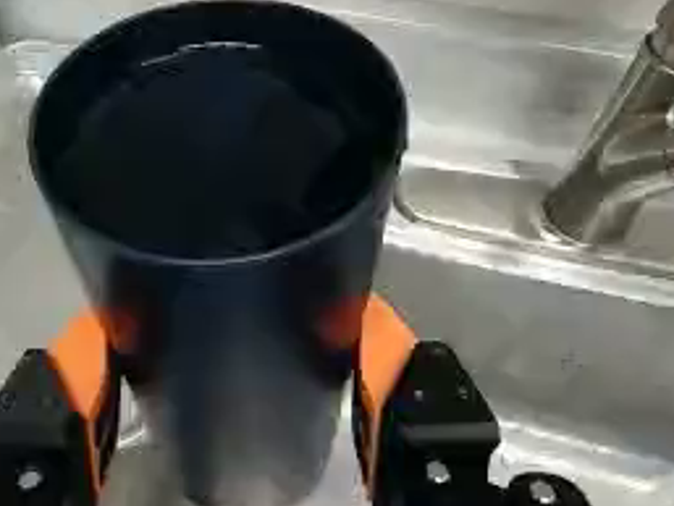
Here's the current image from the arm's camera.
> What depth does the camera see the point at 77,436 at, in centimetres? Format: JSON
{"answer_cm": 12.7}
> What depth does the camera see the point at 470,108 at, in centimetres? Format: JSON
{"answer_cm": 52.0}
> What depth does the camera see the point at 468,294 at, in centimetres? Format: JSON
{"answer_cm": 49.9}
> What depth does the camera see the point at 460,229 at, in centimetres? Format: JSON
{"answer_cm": 47.6}
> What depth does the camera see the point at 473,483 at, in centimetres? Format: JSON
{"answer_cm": 13.6}
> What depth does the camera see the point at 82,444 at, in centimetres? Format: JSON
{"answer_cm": 13.0}
